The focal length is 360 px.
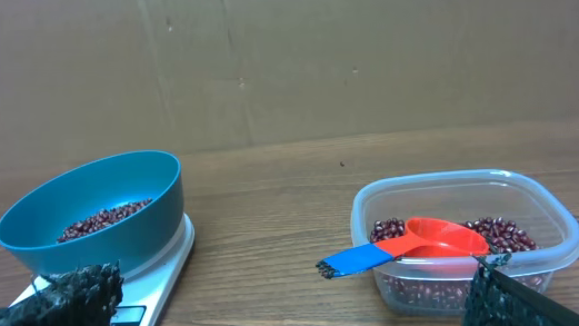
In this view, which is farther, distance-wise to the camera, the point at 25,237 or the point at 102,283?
the point at 25,237

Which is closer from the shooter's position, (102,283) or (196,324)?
(102,283)

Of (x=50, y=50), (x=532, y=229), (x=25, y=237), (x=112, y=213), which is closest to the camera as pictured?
(x=532, y=229)

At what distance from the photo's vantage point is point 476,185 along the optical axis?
0.329 meters

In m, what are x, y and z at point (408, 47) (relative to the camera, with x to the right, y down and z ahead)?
(0.185, -0.180, 0.551)

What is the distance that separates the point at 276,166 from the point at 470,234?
336mm

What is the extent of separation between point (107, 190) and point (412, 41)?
1.560ft

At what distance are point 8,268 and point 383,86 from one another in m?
0.574

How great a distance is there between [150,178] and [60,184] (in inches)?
3.66

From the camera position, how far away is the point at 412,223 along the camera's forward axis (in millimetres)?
301

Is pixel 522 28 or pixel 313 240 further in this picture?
pixel 522 28

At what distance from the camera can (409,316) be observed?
0.292 meters

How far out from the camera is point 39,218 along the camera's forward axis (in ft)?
1.265

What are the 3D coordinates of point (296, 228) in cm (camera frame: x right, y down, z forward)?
(0.8, 7.6, 42.0)

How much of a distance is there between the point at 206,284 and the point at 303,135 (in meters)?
0.340

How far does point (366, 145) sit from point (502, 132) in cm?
20.8

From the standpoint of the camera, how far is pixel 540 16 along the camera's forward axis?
508mm

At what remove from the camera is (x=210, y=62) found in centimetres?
60.2

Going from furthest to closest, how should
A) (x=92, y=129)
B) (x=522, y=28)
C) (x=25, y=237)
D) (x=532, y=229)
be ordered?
(x=92, y=129), (x=522, y=28), (x=25, y=237), (x=532, y=229)

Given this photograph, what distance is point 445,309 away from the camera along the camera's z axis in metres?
0.276

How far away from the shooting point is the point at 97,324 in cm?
8.8

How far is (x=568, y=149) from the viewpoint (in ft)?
1.548

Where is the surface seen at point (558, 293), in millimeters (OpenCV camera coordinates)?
(217, 105, 287)
